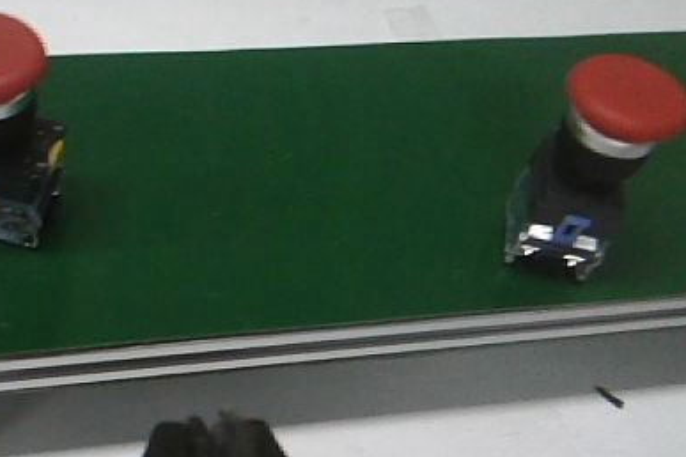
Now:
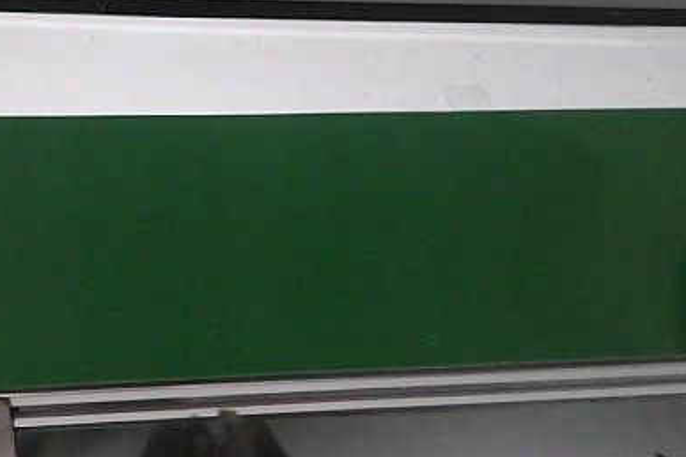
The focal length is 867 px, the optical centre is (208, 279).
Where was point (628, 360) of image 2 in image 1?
[568, 301]
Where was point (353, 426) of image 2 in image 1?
[297, 371]
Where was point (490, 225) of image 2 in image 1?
[431, 165]
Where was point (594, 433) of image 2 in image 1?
[534, 368]
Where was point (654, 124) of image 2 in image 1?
[598, 51]
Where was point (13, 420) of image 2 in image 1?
out of view
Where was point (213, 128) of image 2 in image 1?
[144, 66]
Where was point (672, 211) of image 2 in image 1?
hidden
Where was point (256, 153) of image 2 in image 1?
[190, 93]
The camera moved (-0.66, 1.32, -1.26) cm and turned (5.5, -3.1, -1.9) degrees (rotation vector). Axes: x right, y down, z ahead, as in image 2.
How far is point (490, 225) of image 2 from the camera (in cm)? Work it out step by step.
Same point in image 1: (431, 165)
Lens distortion: small
Corrected for the turn = (431, 165) rotated by (-5.5, 3.1, 1.9) degrees = (482, 256)
Disparity in y = 256 - 225 = 31 px
Pixels from centre = 256 - 279 = -23 px
Depth = (focal length * move down - pixels from centre * move ahead) / disparity = (867 * 1.32 - (-23) * (-1.26)) / 31 = (1144.44 - 28.98) / 31 = 1115.46 / 31 = 36.0 cm
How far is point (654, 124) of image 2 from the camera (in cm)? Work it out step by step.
Same point in image 1: (598, 51)
Lens distortion: small
Corrected for the turn = (598, 51) rotated by (-5.5, 3.1, 1.9) degrees = (654, 147)
Disparity in y = 147 - 124 = 23 px
Pixels from centre = 147 - 279 = -132 px
Depth = (focal length * move down - pixels from centre * move ahead) / disparity = (867 * 1.32 - (-132) * (-1.26)) / 23 = (1144.44 - 166.32) / 23 = 978.12 / 23 = 42.5 cm
